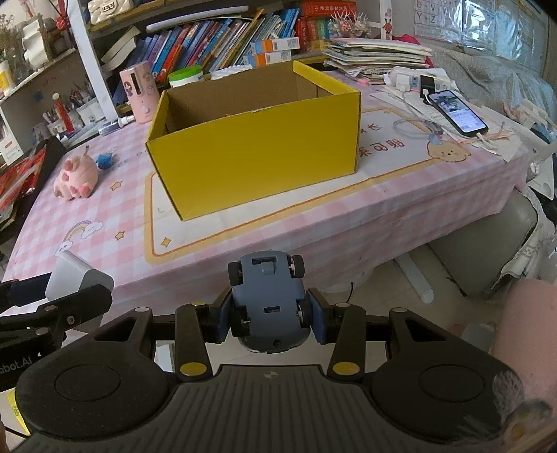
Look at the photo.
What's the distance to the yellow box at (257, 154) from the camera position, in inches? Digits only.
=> 11.1
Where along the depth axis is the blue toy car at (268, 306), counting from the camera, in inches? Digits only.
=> 4.7
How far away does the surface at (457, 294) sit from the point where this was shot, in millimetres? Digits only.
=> 921
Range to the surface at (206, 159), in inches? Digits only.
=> 10.6
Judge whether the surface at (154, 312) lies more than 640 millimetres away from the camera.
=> no
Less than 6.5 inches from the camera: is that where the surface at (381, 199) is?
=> no
